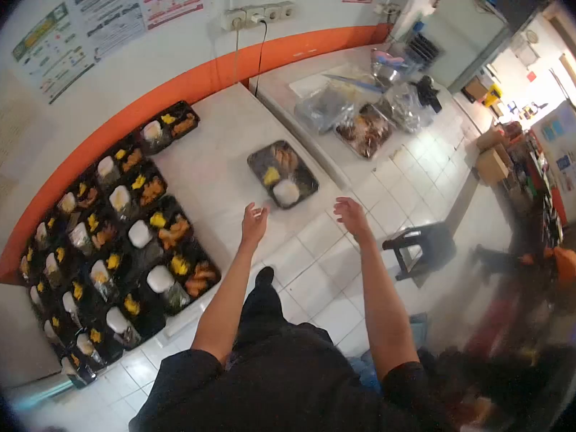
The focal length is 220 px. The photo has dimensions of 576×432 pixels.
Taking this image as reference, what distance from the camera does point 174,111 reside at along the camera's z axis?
743mm

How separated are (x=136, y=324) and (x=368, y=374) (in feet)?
2.328

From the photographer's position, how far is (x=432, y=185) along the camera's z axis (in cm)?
200.7

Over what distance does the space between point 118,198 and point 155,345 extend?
523mm

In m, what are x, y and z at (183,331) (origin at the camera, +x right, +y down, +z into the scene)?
(-0.334, 0.371, 0.582)

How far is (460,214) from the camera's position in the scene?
1946mm

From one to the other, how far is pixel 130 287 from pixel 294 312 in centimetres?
116.0

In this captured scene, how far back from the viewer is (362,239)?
0.505 meters

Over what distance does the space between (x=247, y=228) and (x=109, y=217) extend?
53.0 centimetres

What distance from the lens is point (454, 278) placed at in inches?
64.73

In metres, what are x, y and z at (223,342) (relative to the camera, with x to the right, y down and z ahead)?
(-0.130, 0.257, 0.385)

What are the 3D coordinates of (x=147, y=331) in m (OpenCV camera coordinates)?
(-0.472, 0.392, 0.562)

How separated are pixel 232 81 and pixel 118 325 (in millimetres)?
1140

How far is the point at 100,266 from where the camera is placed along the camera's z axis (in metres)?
0.550

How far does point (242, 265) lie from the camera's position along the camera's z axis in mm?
516

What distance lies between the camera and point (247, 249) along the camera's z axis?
21.10 inches

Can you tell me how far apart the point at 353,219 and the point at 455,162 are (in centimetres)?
274.6

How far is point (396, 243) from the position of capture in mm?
1673
